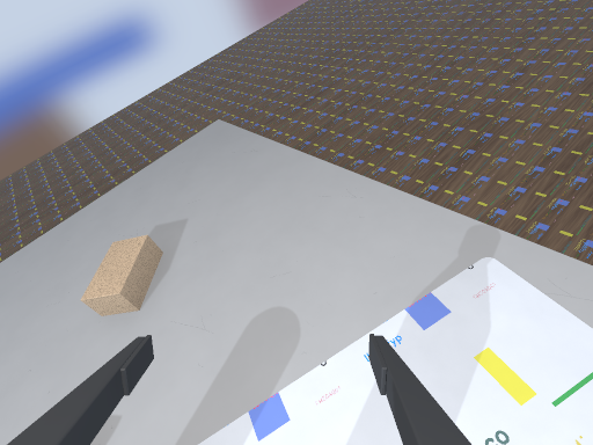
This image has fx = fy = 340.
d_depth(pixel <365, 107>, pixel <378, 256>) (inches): 74.0
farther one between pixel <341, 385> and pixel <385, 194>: pixel <385, 194>
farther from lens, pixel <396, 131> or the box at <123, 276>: pixel <396, 131>
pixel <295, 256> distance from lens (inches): 18.9
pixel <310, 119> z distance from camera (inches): 95.6
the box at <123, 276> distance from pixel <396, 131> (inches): 72.2
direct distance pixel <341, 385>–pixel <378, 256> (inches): 6.4
